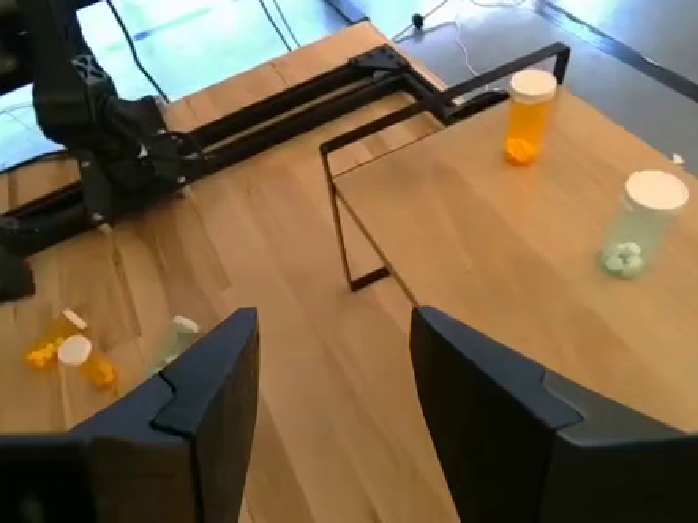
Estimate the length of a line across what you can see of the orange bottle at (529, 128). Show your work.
True size ≈ 6.4 cm
Endpoints: (527, 162), (534, 68)
Apparent size = √((534 − 527)² + (162 − 68)²) = 94 px
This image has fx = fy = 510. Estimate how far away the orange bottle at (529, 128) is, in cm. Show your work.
Depth = focal length × true size / apparent size = 510 × 6.4 / 94 = 34.7 cm
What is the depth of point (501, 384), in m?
0.071
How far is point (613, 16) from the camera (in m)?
2.031
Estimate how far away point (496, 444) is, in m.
0.072
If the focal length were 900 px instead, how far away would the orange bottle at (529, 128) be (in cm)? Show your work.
Depth = focal length × true size / apparent size = 900 × 6.4 / 94 = 61.3 cm
